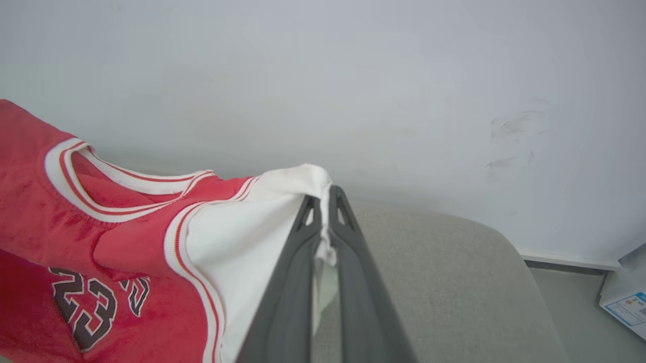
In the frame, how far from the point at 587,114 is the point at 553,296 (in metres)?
0.514

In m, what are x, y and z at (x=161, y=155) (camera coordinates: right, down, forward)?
(-0.419, -0.062, 0.635)

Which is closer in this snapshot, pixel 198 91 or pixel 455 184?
pixel 198 91

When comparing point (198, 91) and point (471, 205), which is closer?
point (198, 91)

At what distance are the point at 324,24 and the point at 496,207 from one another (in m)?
0.575

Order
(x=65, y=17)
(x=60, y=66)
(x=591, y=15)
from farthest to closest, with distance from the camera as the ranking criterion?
(x=60, y=66) > (x=65, y=17) > (x=591, y=15)

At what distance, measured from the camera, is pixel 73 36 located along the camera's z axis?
45.7 cm

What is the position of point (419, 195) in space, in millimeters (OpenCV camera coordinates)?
(242, 42, 613)

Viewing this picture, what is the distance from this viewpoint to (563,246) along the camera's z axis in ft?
2.192

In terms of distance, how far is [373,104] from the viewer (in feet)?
1.553

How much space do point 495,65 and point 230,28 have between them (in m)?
0.452

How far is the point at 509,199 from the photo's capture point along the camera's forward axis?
0.583m

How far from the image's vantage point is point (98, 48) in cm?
46.7

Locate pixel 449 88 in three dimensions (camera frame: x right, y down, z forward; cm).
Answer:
(22.7, -16.1, 43.6)

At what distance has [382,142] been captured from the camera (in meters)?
0.527

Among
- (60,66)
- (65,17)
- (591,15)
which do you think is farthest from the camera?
(60,66)

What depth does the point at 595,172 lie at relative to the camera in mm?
501

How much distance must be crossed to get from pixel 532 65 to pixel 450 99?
13.1 cm

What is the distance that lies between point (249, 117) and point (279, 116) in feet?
0.226

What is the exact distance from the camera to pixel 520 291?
347 mm

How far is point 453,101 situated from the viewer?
0.449 meters

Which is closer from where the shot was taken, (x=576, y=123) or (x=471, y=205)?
(x=576, y=123)

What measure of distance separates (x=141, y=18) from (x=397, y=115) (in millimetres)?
499
